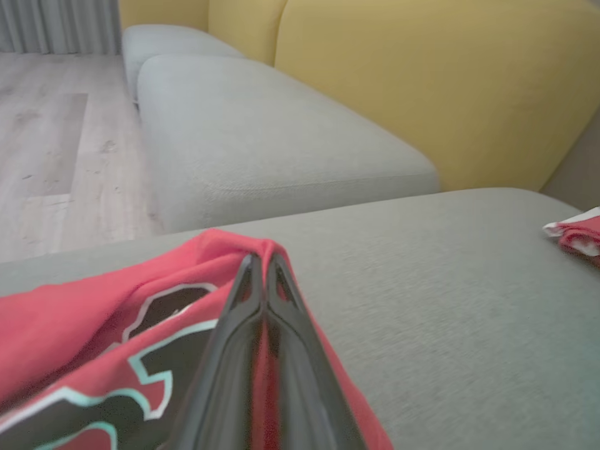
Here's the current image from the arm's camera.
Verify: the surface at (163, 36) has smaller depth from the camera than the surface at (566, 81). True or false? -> False.
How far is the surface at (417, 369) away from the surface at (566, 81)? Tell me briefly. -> About 68.0 cm.
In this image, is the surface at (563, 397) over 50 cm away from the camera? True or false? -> False.
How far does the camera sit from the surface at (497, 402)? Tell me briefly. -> About 20.8 cm.
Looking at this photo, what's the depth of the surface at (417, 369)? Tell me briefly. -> I'd estimate 21.5 cm.
